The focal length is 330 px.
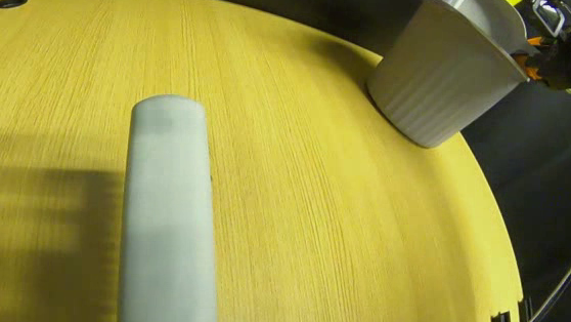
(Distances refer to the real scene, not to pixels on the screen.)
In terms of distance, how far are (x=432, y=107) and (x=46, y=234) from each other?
20.19 inches

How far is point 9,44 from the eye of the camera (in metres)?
0.262

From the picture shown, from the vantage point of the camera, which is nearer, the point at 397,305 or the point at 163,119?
the point at 163,119

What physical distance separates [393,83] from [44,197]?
0.512 m

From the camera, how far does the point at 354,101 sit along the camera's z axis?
0.505 metres

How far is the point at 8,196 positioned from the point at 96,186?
0.234 ft

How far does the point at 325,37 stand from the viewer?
64.1 centimetres

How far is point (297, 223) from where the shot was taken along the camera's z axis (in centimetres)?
29.6

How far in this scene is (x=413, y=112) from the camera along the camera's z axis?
489 millimetres

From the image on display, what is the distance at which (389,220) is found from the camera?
371 millimetres

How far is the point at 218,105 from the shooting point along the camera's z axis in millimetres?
345

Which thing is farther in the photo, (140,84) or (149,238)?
(140,84)

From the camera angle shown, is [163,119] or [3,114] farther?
[3,114]

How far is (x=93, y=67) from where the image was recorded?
0.970 feet

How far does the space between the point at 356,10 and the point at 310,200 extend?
50.5cm

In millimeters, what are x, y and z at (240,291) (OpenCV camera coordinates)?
(-29, 111, 228)

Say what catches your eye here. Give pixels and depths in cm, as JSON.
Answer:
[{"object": "desk", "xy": [326, 241], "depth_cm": 30.2}, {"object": "broom", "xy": [167, 241], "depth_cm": 10.4}]

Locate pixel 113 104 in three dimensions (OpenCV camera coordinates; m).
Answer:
(-0.158, -0.067, 0.277)
